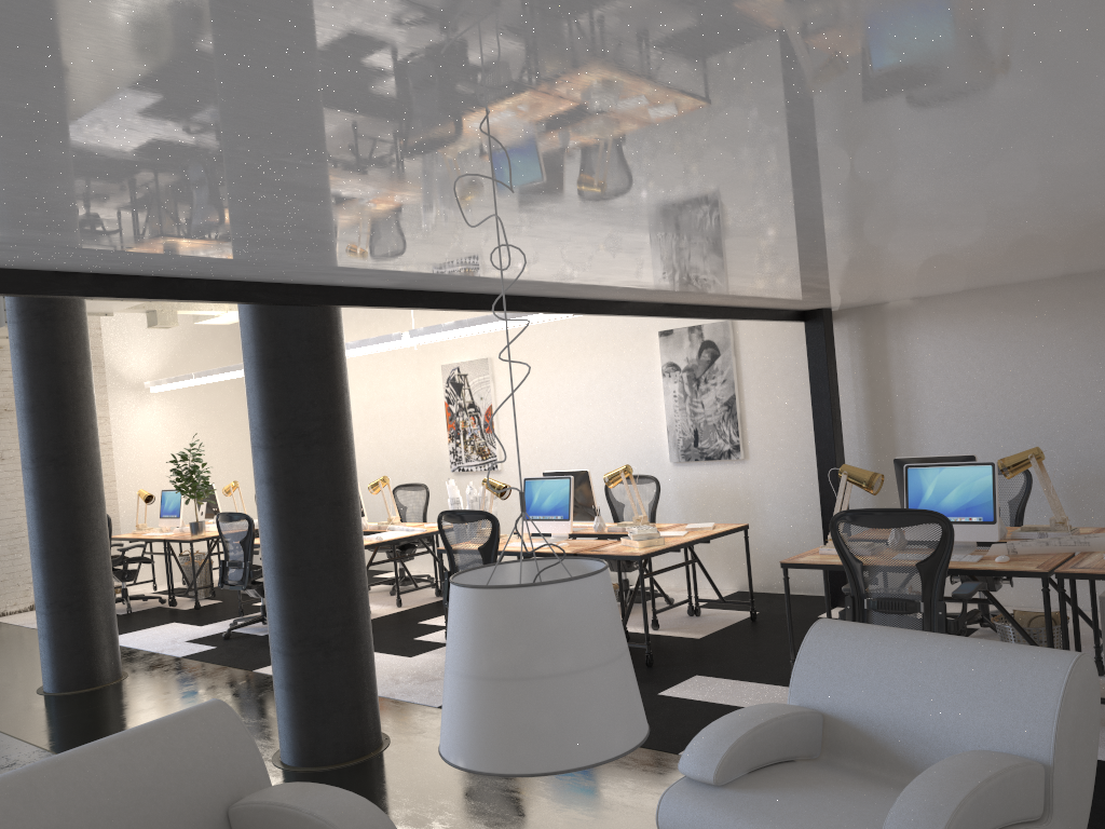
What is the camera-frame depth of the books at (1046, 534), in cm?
538.0
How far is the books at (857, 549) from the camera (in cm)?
545.2
